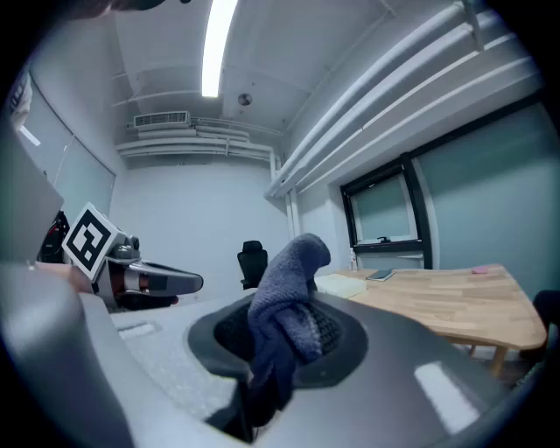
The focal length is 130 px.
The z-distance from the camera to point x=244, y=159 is 8 feet.
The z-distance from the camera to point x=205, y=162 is 7 feet.
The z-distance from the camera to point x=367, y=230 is 5 feet.
